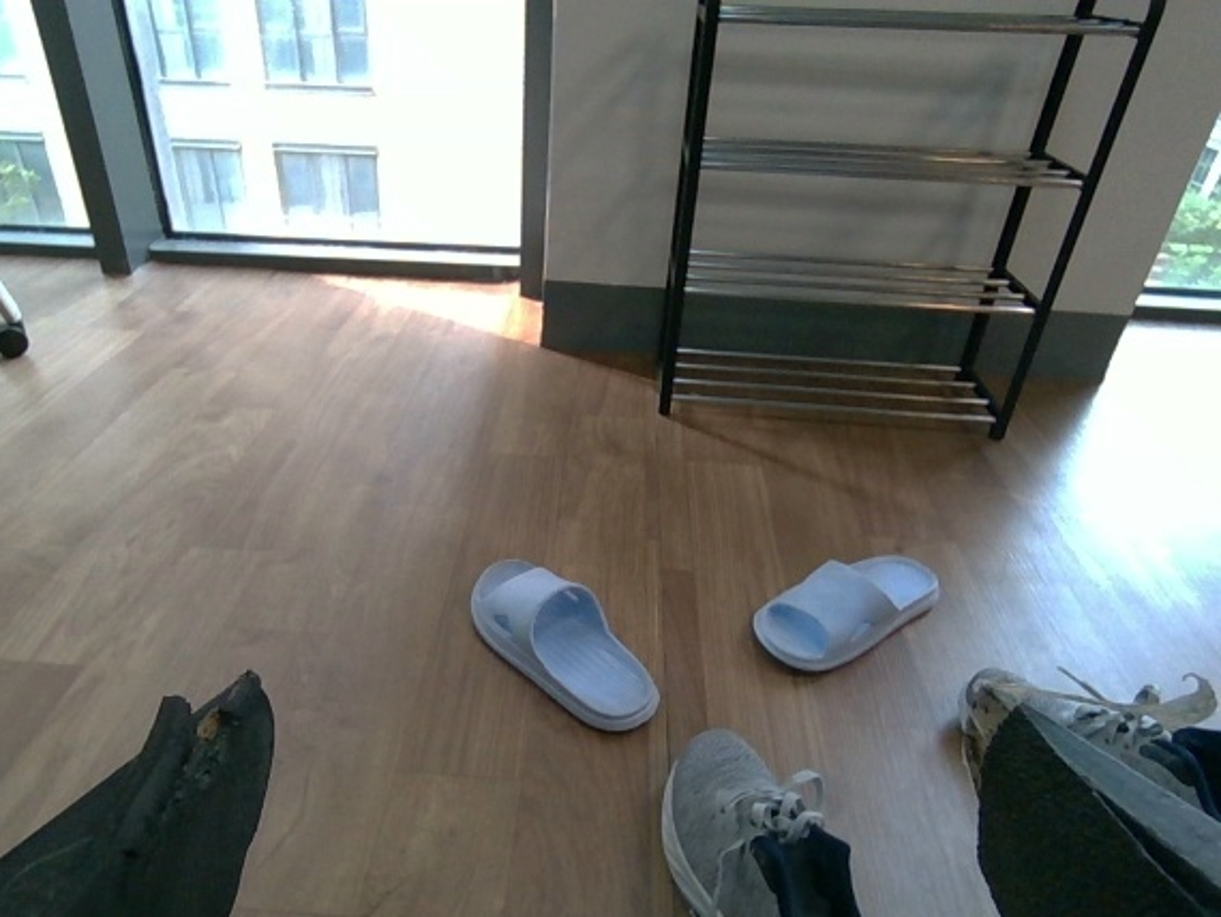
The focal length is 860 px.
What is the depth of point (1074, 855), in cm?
8.2
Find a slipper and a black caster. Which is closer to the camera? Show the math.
Slipper: pixel (543, 620), depth ≈ 78.4 cm
Black caster: pixel (9, 333), depth ≈ 137.6 cm
Depths: 78.4 < 137.6
Closer: slipper
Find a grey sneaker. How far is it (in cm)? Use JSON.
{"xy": [761, 877], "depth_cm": 51.5}
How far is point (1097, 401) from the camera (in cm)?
130.3
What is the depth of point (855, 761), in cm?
73.6
